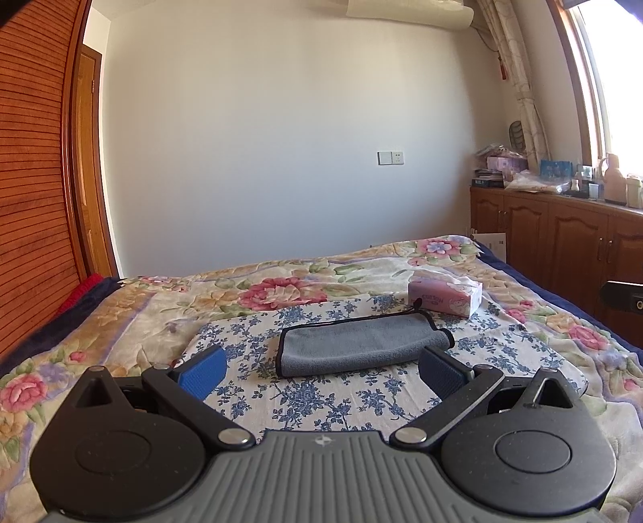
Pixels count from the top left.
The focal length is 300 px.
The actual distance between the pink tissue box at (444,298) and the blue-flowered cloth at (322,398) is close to 0.365 m.
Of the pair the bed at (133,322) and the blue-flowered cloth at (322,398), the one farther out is the bed.
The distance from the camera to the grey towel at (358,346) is 0.527 m.
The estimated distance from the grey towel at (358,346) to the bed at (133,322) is 0.619 m.
